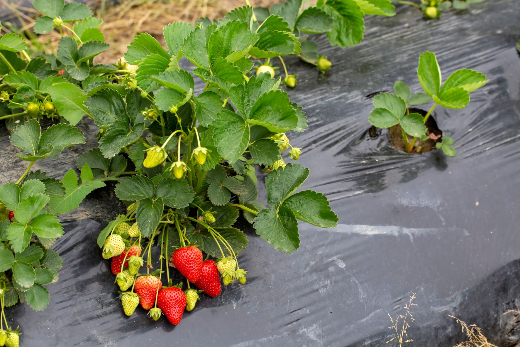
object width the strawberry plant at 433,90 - 14.7cm.
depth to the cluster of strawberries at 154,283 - 67.3cm.
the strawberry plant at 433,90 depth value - 85.8cm.
